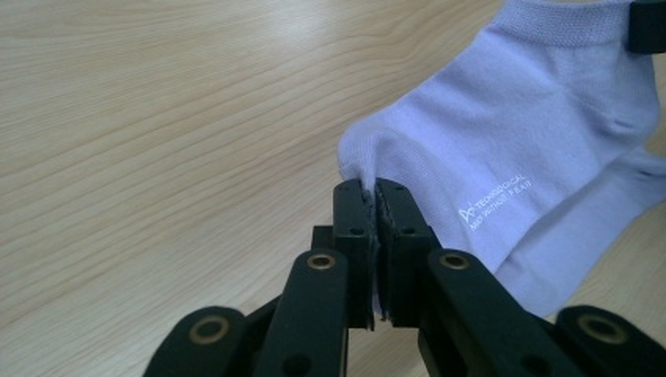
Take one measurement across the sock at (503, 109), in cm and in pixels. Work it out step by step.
Actual size ≈ 7.8 cm
Opposite edges: (457, 56), (574, 190)
Size in the image = √((574 − 457)² + (190 − 56)²) = 178 px
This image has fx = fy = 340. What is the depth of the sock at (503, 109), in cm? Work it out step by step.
Distance = focal length × actual size / size in the image = 340 × 7.8 / 178 = 14.9 cm
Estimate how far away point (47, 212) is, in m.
0.16
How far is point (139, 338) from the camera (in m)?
0.14
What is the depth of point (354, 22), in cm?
26.1
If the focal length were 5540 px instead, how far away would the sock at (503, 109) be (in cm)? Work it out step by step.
Distance = focal length × actual size / size in the image = 5540 × 7.8 / 178 = 242.8 cm
